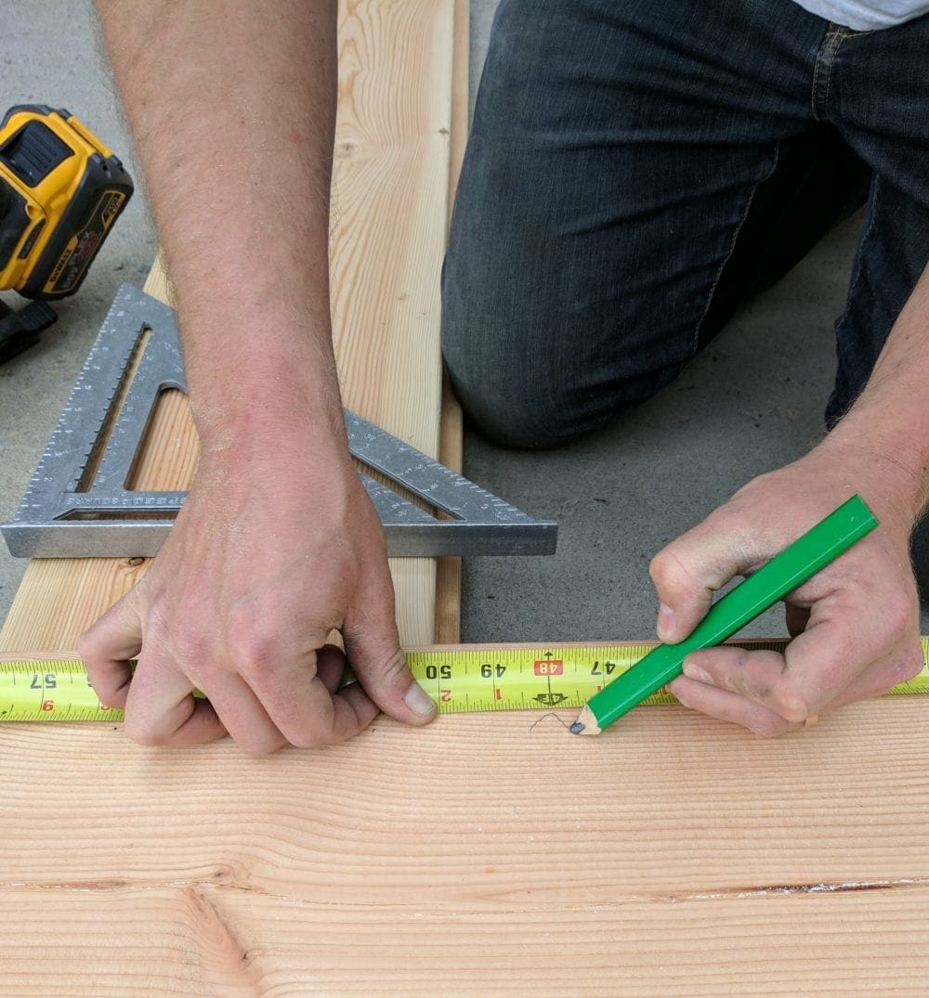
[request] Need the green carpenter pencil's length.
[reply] Roughly 166 millimetres.
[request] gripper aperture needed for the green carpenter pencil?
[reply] My estimate is 15 millimetres.
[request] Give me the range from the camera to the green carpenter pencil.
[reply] 638 millimetres.
